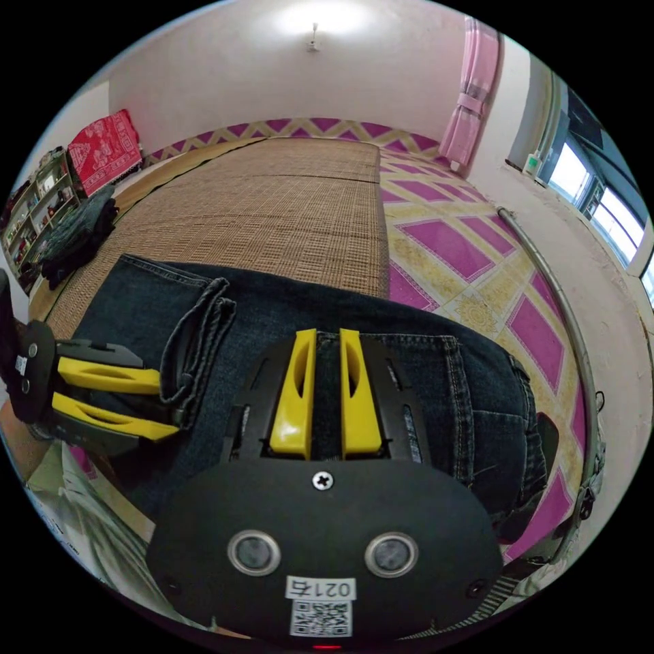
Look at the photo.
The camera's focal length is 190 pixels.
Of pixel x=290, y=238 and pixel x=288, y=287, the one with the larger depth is pixel x=290, y=238.
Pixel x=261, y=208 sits 38.2 cm from the camera.
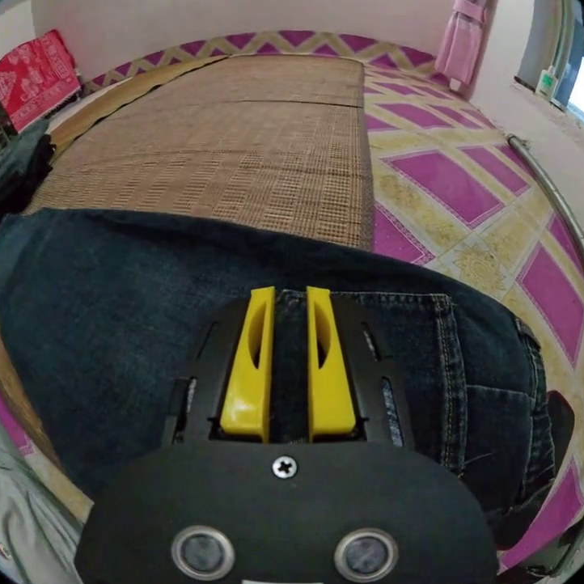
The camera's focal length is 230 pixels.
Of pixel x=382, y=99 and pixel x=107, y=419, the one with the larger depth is pixel x=382, y=99.
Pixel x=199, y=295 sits 21.9 cm from the camera.
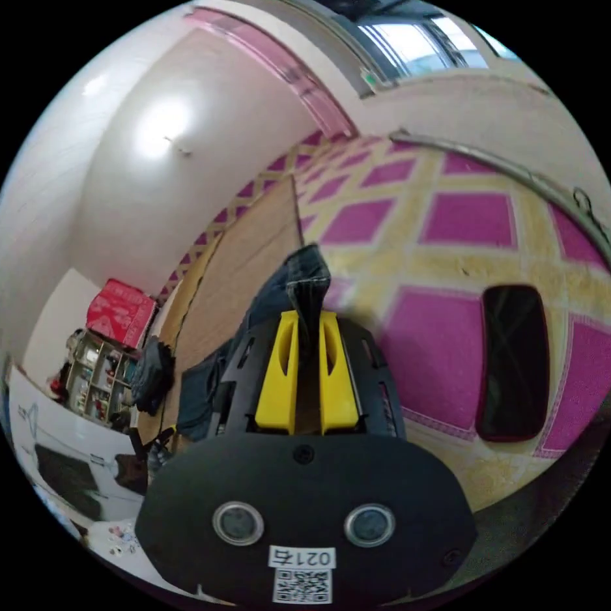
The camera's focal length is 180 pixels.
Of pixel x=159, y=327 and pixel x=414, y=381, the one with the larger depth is pixel x=159, y=327.
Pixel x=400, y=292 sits 33.1 cm from the camera.
